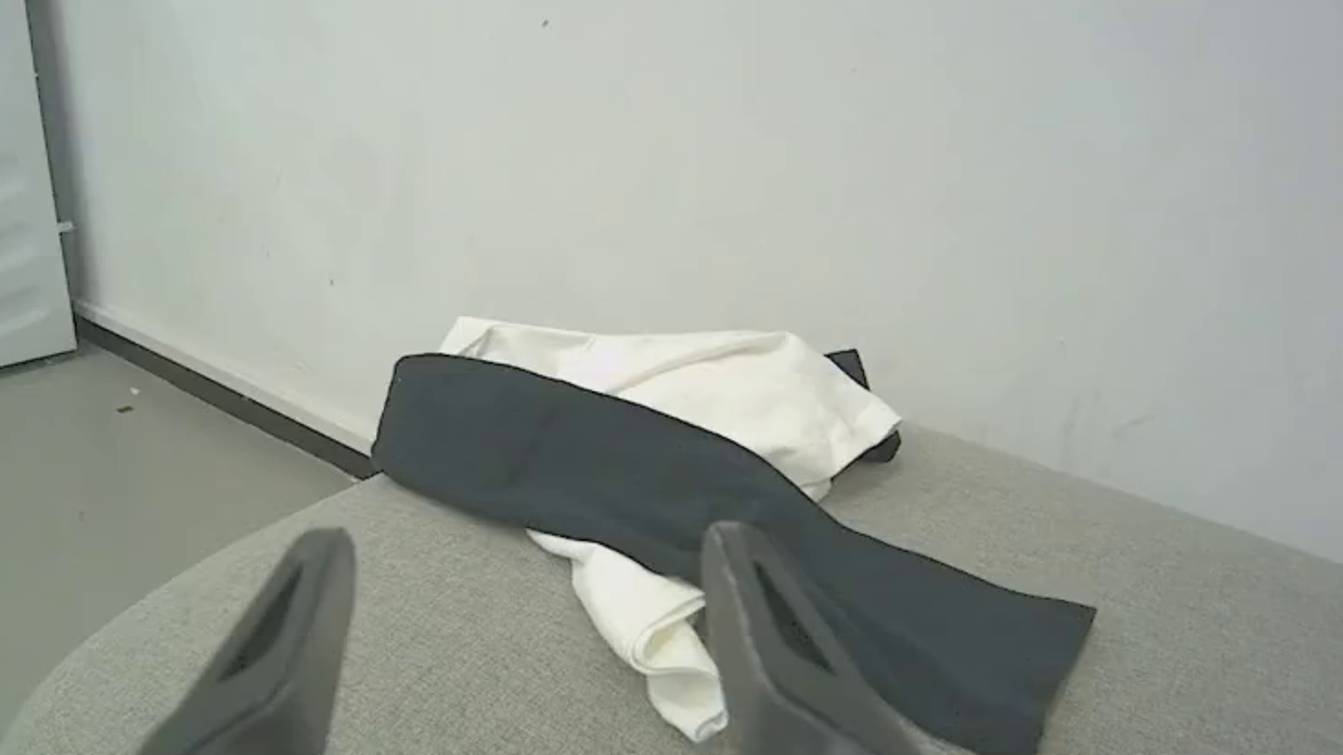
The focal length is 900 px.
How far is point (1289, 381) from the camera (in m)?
0.56
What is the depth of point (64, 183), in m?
1.39
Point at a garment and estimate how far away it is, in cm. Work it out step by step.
Pixel: (538, 452)
Edges: (391, 382), (1057, 692)
Apparent size = sqrt((1057 - 391)^2 + (692 - 382)^2) = 735 px
True size ≈ 33.6 cm
Depth = focal length * true size / apparent size = 900 * 33.6 / 735 = 41.1 cm
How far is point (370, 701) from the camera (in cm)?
31.8
